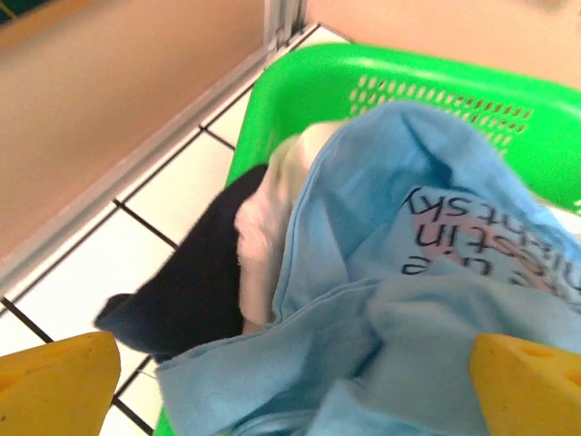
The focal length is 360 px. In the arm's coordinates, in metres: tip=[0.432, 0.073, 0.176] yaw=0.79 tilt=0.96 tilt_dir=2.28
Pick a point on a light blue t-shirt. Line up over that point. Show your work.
Light blue t-shirt: at (361, 345)
Going straight down, the gripper lands at: (288, 357)
Error right in the picture ≈ 0.023 m
Error up in the picture ≈ 0.004 m
Picture right, in the arm's axes = (cos(yaw), sin(yaw)) = (cos(0.79), sin(0.79)) = (0.704, 0.710)
Picture up, in the arm's axes = (-sin(yaw), cos(yaw)) = (-0.710, 0.704)
Move = error right · picture right + error up · picture up = 0.023 · (0.704, 0.710) + 0.004 · (-0.710, 0.704) = (0.013, 0.019) m
New position = tip + move = (0.432, 0.073) + (0.013, 0.019) = (0.445, 0.092) m
Distance to move = √(0.013² + 0.019²) = 0.023 m
Lined up before moving (within 0.02 m)? 0.023 ≥ 0.02, so no
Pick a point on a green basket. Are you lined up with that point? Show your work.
Green basket: at (523, 104)
Going straight down, the gripper lands at: (288, 357)
Error right in the picture ≈ 0.171 m
Error up in the picture ≈ 0.176 m
Picture right, in the arm's axes = (cos(yaw), sin(yaw)) = (cos(0.79), sin(0.79)) = (0.704, 0.710)
Picture up, in the arm's axes = (-sin(yaw), cos(yaw)) = (-0.710, 0.704)
Move = error right · picture right + error up · picture up = 0.171 · (0.704, 0.710) + 0.176 · (-0.710, 0.704) = (-0.005, 0.245) m
New position = tip + move = (0.432, 0.073) + (-0.005, 0.245) = (0.427, 0.318) m
Distance to move = √((-0.005)² + 0.245²) = 0.245 m
Lined up (within 0.02 m)? 0.245 ≥ 0.02, so no
